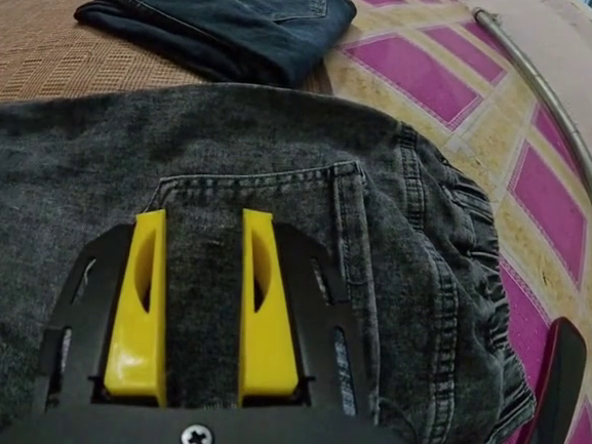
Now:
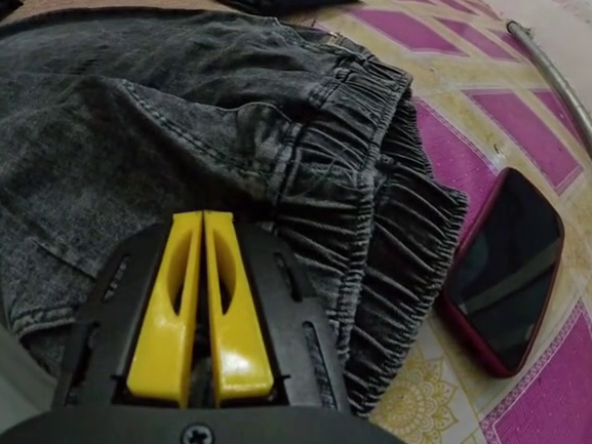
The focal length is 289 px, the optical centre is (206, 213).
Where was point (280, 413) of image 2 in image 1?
on the gripper
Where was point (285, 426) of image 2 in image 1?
on the gripper
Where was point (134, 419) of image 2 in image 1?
on the gripper
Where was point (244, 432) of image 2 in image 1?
on the gripper
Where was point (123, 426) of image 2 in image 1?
on the gripper
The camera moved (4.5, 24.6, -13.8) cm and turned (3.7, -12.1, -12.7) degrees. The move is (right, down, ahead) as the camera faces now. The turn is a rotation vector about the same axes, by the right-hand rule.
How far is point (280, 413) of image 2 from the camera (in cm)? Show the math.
In image 1: it moves with the camera, so can't triangulate
Estimated depth: about 4.8 cm
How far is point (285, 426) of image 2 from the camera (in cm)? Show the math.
In image 1: it moves with the camera, so can't triangulate
Estimated depth: about 4.6 cm
